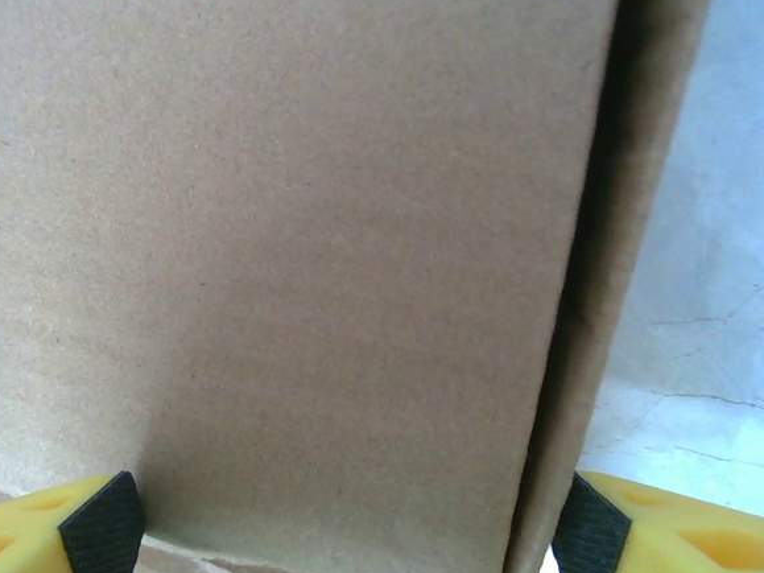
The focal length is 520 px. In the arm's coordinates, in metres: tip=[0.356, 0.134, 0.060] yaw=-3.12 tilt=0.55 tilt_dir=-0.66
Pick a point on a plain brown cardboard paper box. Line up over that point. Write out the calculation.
Plain brown cardboard paper box: pixel (246, 231)
Spot straight below the gripper: (343, 501)
Offset right in the image ≈ -0.009 m
Offset up in the image ≈ 0.048 m
Image right, in the arm's axes = (cos(yaw), sin(yaw)) = (cos(-3.12), sin(-3.12)) = (-1.000, -0.022)
Image up, in the arm's axes = (-sin(yaw), cos(yaw)) = (0.022, -1.000)
Move = offset right * image right + offset up * image up = -0.009 * (-1.000, -0.022) + 0.048 * (0.022, -1.000) = (0.010, -0.048) m
New position = tip + move = (0.356, 0.134) + (0.010, -0.048) = (0.366, 0.086) m
Length of the move = sqrt(0.010^2 + (-0.048)^2) = 0.049 m
Lined up already (within 0.02 m)? 0.049 >= 0.02, so no
